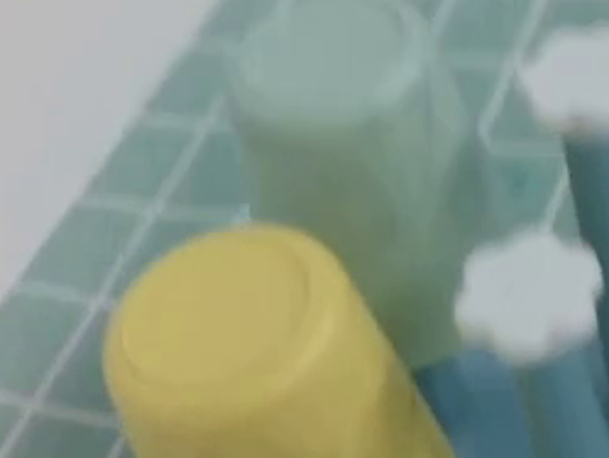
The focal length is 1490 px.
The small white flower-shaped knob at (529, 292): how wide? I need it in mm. 29 millimeters
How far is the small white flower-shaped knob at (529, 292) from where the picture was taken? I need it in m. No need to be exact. 0.31 meters
